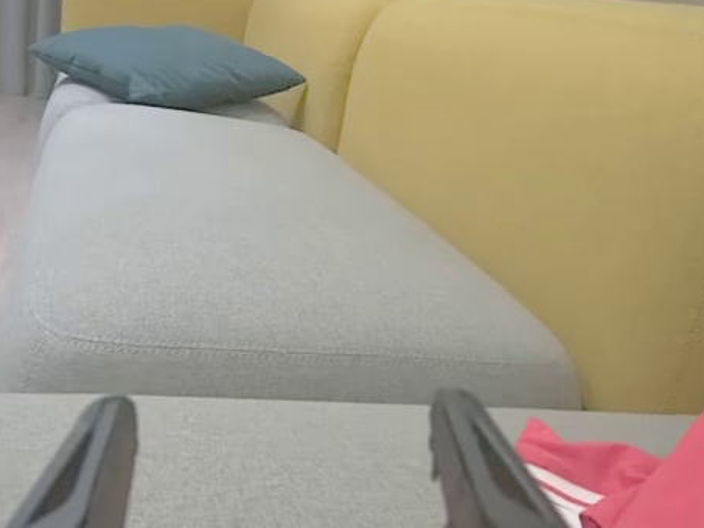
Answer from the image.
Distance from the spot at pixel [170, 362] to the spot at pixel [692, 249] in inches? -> about 18.9 inches
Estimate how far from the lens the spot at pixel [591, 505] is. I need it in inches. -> about 14.8 inches
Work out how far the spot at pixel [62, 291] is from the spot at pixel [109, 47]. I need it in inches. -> about 47.6 inches
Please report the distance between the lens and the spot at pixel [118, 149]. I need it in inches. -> about 44.2 inches
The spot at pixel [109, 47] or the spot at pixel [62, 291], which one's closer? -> the spot at pixel [62, 291]
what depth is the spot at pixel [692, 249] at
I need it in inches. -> about 28.6 inches
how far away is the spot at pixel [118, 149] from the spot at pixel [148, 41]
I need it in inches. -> about 29.8 inches
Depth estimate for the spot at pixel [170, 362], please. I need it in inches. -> about 24.1 inches
